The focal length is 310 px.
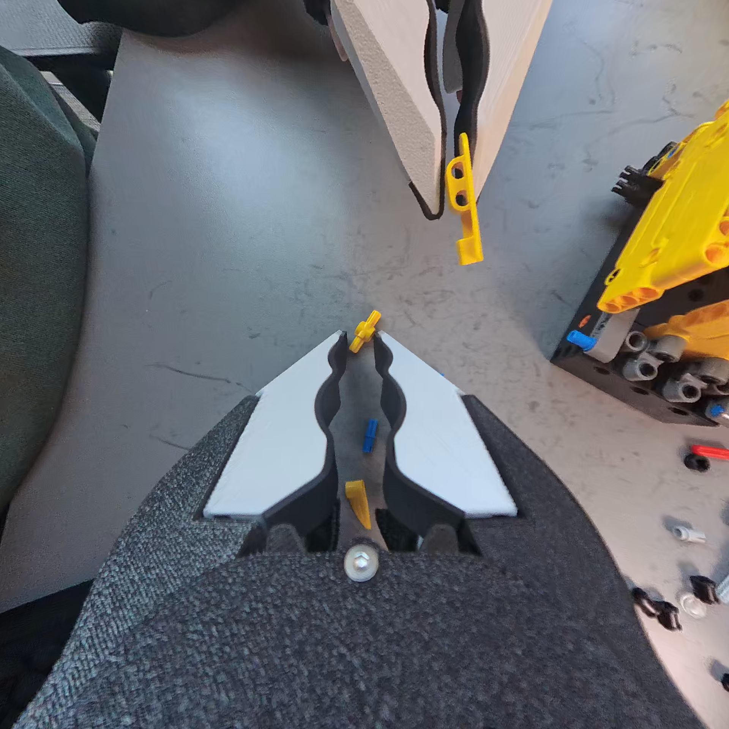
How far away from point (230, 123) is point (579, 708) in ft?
0.816

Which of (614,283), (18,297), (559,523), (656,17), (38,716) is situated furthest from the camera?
(656,17)

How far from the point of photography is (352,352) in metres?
0.153

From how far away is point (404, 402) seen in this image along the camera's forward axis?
9.3 cm

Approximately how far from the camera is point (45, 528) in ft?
0.517

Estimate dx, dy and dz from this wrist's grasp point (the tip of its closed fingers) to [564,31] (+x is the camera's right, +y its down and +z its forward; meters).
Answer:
(0.108, -0.166, 0.013)

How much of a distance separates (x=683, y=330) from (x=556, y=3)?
19.6cm

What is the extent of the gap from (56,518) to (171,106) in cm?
23.5

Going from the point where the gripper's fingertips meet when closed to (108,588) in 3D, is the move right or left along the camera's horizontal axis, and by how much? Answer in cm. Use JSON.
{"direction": "left", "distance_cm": 4.3}

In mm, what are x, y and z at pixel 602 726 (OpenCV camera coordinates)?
(29, 43, 37)

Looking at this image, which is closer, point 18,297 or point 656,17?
point 18,297

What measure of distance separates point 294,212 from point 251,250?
0.103ft

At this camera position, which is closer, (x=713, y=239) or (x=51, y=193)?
(x=713, y=239)

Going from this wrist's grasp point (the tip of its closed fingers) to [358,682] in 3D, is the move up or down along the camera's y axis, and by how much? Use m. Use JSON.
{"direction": "down", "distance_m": 0.056}

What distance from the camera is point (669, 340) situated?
10.8 centimetres

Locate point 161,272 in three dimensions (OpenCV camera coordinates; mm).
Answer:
(-112, -51, 169)

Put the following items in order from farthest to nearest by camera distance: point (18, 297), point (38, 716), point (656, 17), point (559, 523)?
point (656, 17) → point (18, 297) → point (559, 523) → point (38, 716)

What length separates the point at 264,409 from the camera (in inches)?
3.51

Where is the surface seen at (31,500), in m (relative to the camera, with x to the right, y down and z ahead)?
(-0.174, 0.071, 0.160)

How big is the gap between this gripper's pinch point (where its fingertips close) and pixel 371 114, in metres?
0.125

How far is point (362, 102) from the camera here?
17.0 cm

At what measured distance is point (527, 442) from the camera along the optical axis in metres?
0.146

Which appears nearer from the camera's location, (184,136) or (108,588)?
(108,588)

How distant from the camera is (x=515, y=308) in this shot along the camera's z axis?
153 mm

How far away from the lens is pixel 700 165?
0.102 meters

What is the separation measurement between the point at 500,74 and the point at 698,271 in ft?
0.254

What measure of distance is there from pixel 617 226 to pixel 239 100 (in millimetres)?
216
